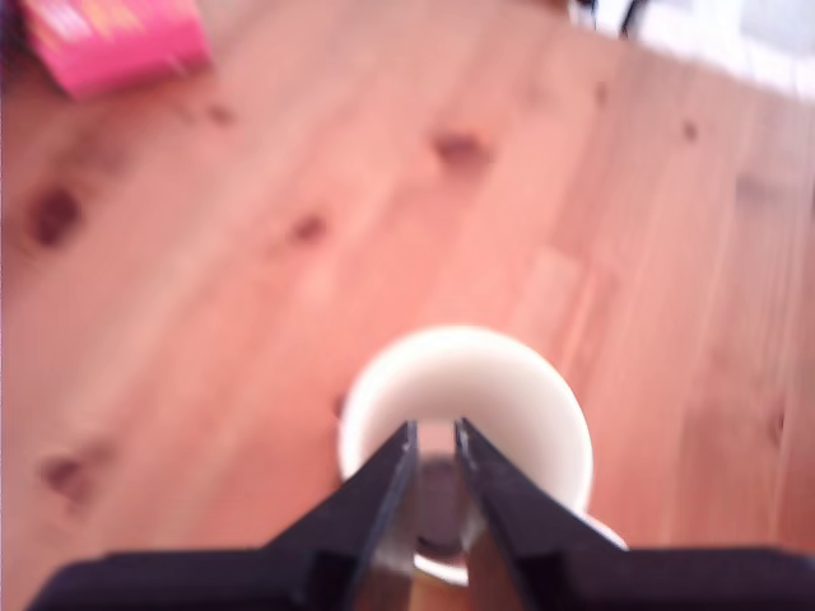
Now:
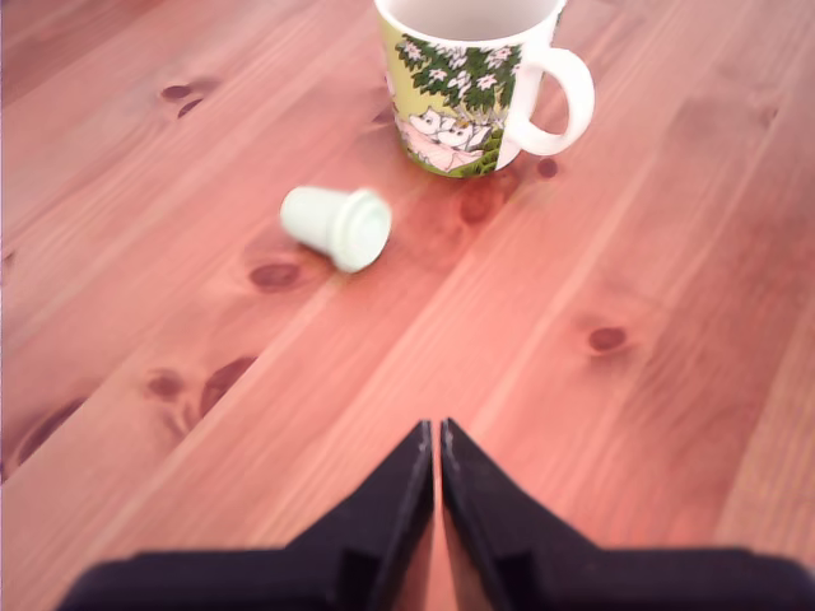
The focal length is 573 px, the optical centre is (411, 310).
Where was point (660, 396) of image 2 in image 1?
out of view
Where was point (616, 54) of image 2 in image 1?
[602, 338]
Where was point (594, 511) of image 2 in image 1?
out of view
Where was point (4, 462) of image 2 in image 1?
out of view
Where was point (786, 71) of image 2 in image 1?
[784, 349]
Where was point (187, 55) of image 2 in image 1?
[66, 391]
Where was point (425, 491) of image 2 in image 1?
on the gripper
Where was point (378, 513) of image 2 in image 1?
on the gripper
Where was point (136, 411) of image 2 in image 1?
out of view
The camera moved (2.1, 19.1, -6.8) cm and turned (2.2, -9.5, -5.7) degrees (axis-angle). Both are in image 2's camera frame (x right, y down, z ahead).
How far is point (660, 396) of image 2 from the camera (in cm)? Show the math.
In image 1: out of view, so can't triangulate
Estimated depth ≈ 23.3 cm
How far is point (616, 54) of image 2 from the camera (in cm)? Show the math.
In image 1: (602, 338)
Lens distortion: small
Corrected for the turn = (602, 338) rotated by (-2.2, 9.5, 5.7) degrees = (710, 388)
Shift in y = 388 − 54 = 334 px
Pixels from centre = 388 − 310 = 78 px
Depth = (focal length × move down − pixels from centre × move ahead) ÷ shift = (573 × 19.1 − 78 × (-6.8)) ÷ 334 = (10944.3 − (-530.4)) ÷ 334 = 11474.7 ÷ 334 = 34.4 cm
